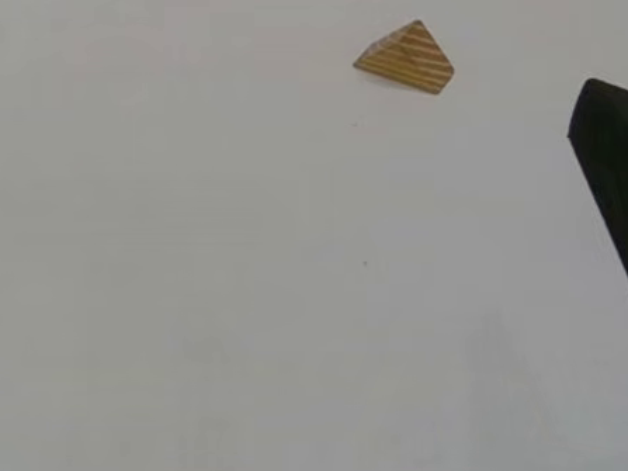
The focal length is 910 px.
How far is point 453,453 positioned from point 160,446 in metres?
0.10

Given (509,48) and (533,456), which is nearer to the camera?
(533,456)

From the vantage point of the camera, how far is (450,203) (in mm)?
421

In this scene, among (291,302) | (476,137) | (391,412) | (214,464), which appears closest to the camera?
(214,464)

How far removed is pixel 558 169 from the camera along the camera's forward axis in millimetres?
441

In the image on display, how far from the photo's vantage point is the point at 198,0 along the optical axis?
0.53 m

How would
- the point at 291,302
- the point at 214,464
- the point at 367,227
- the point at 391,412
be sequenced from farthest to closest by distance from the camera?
the point at 367,227 > the point at 291,302 > the point at 391,412 > the point at 214,464

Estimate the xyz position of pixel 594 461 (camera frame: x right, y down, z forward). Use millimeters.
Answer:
(94, 76, 336)

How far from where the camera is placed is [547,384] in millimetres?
357

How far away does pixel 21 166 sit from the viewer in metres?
0.42

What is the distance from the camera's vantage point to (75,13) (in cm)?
51.4

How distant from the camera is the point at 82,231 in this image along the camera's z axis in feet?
1.29

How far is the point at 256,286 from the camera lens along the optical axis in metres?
0.38

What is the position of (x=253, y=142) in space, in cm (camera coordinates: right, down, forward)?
(-3.0, -4.5, 44.1)

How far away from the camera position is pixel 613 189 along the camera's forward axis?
121 mm

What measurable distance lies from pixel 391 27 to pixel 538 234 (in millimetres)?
167

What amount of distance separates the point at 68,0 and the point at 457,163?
25.3 centimetres

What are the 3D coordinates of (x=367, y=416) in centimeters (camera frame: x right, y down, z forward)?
(1.8, 6.4, 34.1)

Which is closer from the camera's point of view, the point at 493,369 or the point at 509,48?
the point at 493,369

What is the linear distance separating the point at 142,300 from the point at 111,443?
6.6 centimetres

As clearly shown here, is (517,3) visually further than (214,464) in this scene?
Yes

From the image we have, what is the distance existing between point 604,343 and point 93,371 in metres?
0.20

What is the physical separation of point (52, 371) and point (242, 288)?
84mm
